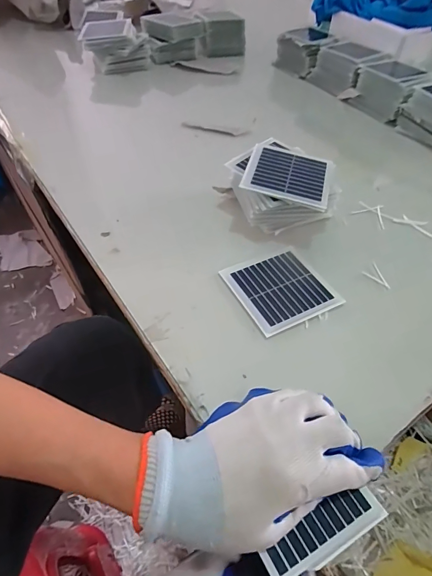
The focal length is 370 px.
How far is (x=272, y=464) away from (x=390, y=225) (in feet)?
1.19

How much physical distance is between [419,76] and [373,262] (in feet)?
1.35

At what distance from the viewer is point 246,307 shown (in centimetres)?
37.3

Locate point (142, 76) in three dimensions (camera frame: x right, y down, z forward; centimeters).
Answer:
(-15.3, -44.4, 78.2)

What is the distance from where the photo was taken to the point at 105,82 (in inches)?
30.11

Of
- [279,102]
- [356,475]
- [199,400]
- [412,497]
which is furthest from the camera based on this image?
[279,102]

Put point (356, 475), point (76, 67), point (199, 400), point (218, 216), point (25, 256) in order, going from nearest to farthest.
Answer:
point (356, 475) < point (199, 400) < point (218, 216) < point (76, 67) < point (25, 256)

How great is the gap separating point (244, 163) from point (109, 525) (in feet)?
2.92

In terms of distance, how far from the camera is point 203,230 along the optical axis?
44.8cm

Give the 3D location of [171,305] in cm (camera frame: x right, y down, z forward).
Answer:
(-4.5, 1.7, 37.4)

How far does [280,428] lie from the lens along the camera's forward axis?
0.24 metres

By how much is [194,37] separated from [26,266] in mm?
1047

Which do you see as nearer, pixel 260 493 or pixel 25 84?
pixel 260 493

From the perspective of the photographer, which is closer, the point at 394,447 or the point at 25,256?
the point at 394,447

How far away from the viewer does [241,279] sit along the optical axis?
0.40 meters

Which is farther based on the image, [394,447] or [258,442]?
[394,447]

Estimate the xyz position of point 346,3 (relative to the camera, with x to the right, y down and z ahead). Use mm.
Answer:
(269, -588, 771)

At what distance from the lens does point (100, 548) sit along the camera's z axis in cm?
78.0

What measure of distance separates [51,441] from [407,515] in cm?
71.2

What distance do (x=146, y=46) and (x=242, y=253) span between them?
1.970ft

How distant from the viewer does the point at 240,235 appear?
1.462 feet

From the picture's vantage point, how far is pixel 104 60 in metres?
0.72

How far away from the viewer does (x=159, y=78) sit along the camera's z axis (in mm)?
815
